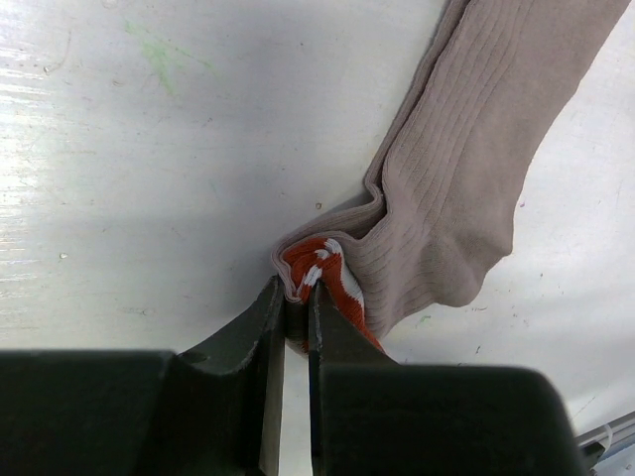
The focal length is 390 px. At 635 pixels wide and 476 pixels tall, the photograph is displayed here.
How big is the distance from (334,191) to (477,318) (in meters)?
0.143

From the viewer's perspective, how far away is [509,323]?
0.258m

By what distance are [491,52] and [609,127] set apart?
109 mm

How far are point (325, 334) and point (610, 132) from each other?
0.216 metres

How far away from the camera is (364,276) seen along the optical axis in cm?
16.6

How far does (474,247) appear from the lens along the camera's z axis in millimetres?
197

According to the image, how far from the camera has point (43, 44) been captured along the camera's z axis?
0.315 feet

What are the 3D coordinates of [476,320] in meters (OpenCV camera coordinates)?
(0.099, 0.050, 0.239)

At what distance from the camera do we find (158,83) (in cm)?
11.0

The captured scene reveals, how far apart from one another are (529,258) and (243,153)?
0.188 meters

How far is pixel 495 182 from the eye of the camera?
182 millimetres

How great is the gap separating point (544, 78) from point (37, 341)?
22.2 centimetres

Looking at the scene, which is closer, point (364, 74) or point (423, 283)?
point (364, 74)

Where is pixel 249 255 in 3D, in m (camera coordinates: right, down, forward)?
(-0.025, 0.006, 0.149)

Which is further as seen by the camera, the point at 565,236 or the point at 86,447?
the point at 565,236

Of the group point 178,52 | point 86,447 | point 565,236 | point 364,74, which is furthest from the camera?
point 565,236

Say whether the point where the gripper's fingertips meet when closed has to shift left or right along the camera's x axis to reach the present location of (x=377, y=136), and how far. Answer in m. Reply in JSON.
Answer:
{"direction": "right", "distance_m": 0.030}

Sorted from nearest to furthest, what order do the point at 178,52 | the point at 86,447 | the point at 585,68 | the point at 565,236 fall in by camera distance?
the point at 86,447
the point at 178,52
the point at 585,68
the point at 565,236

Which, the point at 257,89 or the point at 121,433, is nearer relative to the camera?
the point at 121,433

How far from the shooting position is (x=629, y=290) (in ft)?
1.040

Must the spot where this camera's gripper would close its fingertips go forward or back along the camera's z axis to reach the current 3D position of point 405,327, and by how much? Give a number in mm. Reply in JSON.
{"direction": "forward", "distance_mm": 61}

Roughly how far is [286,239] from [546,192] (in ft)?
0.499

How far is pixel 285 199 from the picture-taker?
14.5 centimetres

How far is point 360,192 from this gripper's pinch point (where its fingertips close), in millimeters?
45

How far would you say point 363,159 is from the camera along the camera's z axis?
0.151 metres

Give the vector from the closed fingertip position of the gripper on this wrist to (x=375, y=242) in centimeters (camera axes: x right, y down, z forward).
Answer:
(3.0, -1.7, 0.9)

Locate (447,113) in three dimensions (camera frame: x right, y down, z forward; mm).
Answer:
(53, -51, 155)
